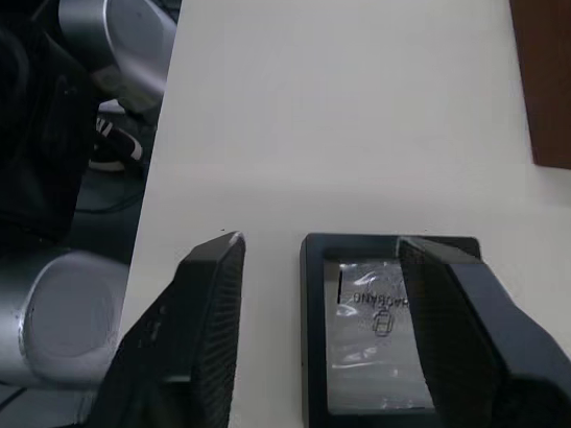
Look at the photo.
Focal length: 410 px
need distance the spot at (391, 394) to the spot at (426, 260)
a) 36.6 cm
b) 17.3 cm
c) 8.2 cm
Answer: c
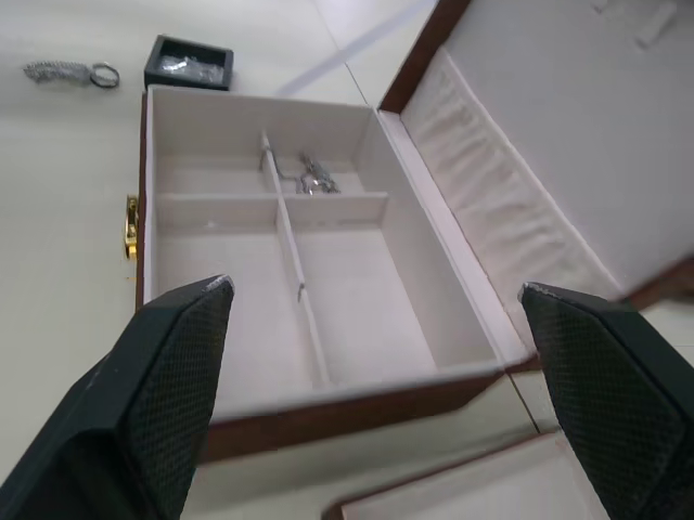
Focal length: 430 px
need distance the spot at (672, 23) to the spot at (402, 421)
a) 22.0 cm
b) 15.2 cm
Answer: a
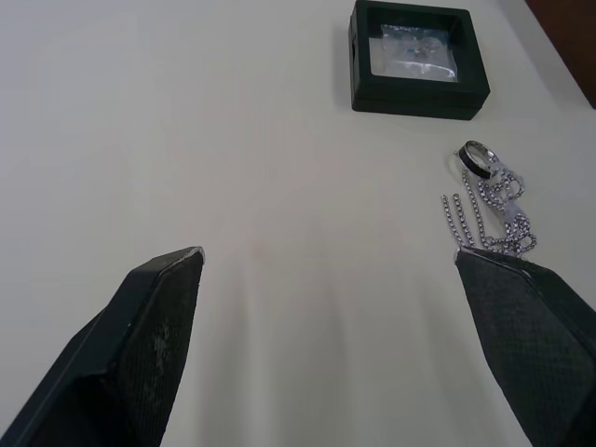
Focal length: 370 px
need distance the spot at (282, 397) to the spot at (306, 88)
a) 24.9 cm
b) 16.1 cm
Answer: b
